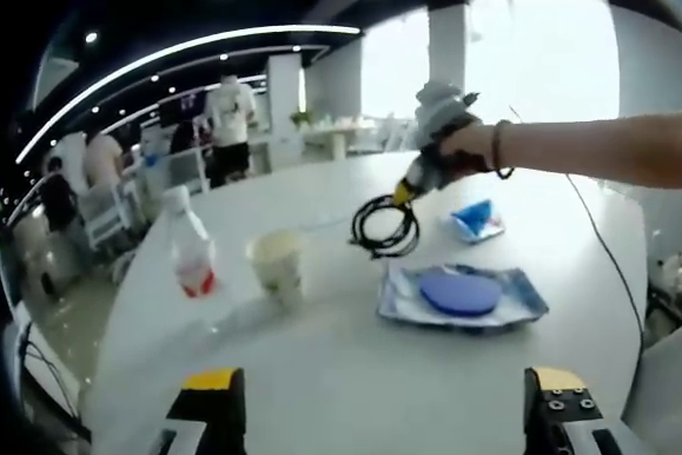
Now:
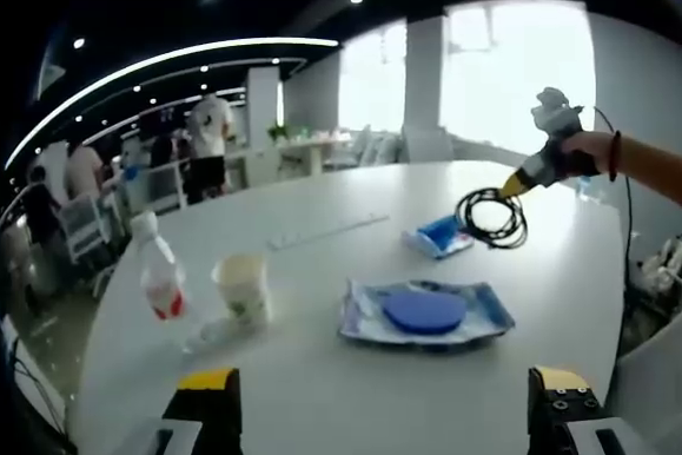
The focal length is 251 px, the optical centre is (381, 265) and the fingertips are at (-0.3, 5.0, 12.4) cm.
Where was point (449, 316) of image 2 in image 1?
[485, 299]
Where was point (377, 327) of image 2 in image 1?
[415, 307]
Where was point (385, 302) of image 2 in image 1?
[422, 284]
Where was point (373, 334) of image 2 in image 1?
[411, 314]
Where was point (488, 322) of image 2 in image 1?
[522, 307]
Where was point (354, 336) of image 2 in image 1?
[392, 316]
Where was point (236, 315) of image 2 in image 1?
[269, 293]
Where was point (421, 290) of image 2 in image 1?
[456, 273]
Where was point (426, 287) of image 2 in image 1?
[462, 270]
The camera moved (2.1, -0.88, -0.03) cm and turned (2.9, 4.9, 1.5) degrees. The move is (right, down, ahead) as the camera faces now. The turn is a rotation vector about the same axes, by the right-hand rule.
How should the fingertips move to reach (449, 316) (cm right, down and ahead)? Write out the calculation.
Same point in image 1: (485, 299)
Lens distortion: too large to triangulate
Estimated depth ≈ 29.8 cm
Right of the camera ≈ 8.4 cm
Down from the camera ≈ 6.3 cm
Offset = (right, down, depth) - fingertips = (8.4, 6.3, 29.8) - (-0.3, 5.0, 12.4) = (8.7, 1.3, 17.4) cm
Between the fingers? no
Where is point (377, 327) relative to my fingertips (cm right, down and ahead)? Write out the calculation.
Same point in image 1: (415, 307)
Lens distortion: small
With the camera's turn undone = (415, 307) rotated by (-2.9, -4.9, -1.5) degrees = (395, 319)
Shift in x = 395 - 377 = 18 px
Pixels from centre = 395 - 381 = 14 px
Depth = (focal length * move right - pixels from centre * move ahead) / shift = (251 * 2.1 - 14 * (-0.03)) / 18 = (527.1 - (-0.42)) / 18 = 527.52 / 18 = 29.3 cm
Right of the camera = (x - centre x) * depth / focal length = (377 - 381) * 29.3 / 251 = -0.5 cm
Down from the camera = (y - centre y) * depth / focal length = (327 - 265) * 29.3 / 251 = 7.2 cm
Offset = (right, down, depth) - fingertips = (-0.5, 7.2, 29.3) - (-0.3, 5.0, 12.4) = (-0.2, 2.2, 16.9) cm
Between the fingers? no
